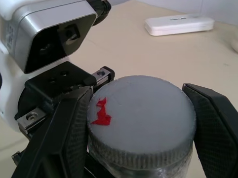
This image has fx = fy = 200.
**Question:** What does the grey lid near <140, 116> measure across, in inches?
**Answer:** approximately 1.8 inches

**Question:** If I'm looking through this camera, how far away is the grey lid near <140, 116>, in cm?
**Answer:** approximately 8.3 centimetres

